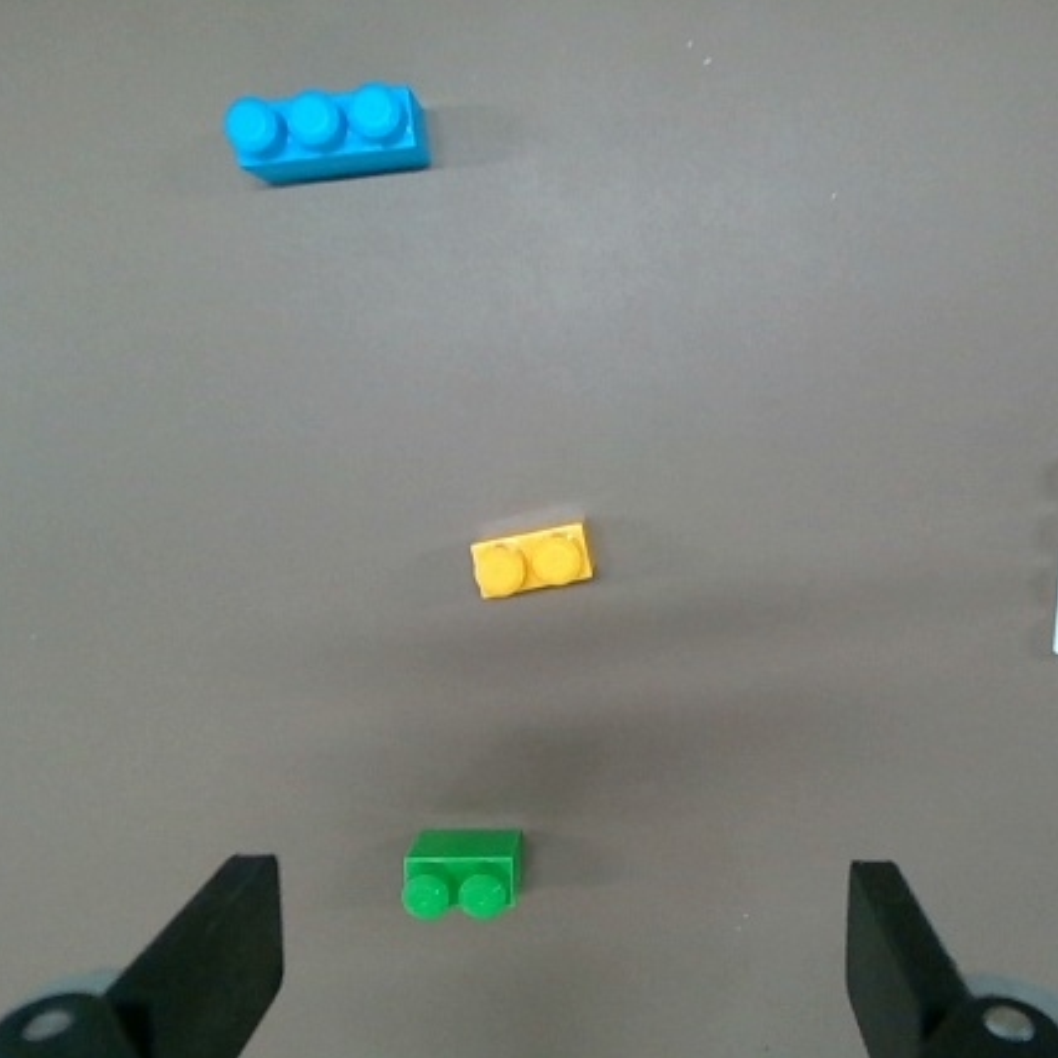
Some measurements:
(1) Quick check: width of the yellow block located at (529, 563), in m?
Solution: Around 0.033 metres across.
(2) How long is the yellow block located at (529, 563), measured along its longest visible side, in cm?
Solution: Roughly 6.4 centimetres.
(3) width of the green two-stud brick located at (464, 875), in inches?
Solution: 2.6 inches
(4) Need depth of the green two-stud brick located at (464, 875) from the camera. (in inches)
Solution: The green two-stud brick located at (464, 875) sits about 21.9 inches away.
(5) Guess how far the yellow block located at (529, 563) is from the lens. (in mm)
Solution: Close to 530 millimetres.
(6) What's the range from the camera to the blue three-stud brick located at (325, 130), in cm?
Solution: Roughly 48.6 centimetres from the viewpoint.
